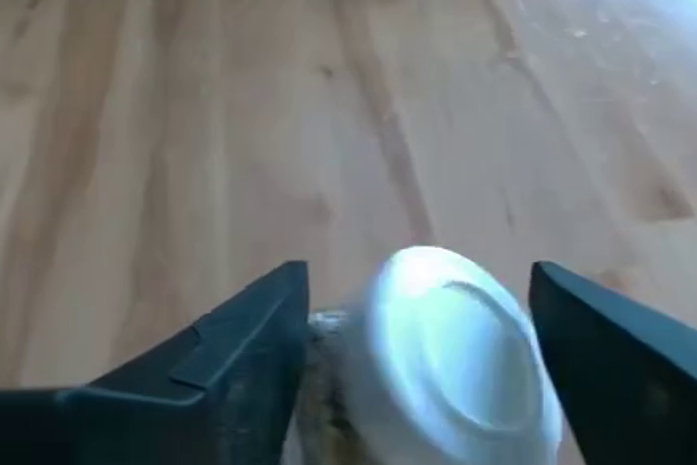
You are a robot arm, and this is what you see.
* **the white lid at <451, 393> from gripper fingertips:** 26 mm
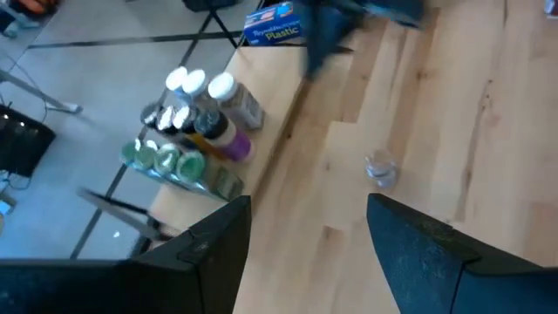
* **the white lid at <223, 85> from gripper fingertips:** 352 mm
